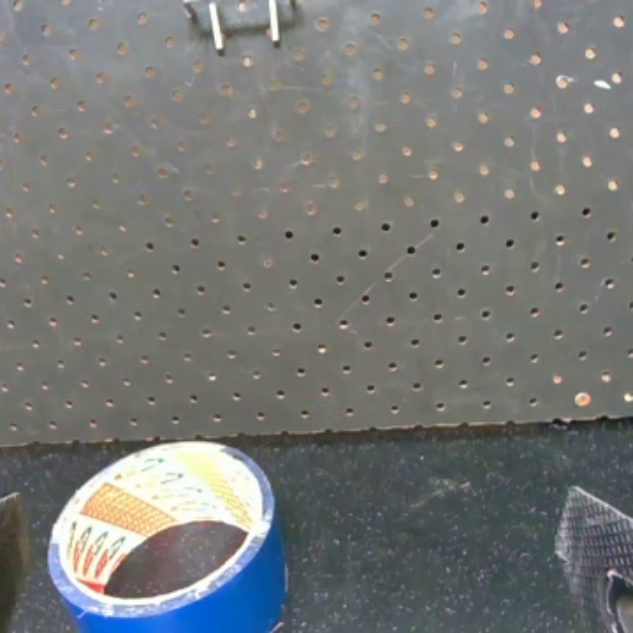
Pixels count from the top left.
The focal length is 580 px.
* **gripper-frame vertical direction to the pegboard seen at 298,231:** down
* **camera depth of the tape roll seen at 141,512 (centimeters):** 28.0
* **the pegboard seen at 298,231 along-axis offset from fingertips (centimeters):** 22.2
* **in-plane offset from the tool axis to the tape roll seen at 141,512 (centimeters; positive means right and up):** [-7.7, -14.1]
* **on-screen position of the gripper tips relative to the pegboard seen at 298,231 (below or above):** below
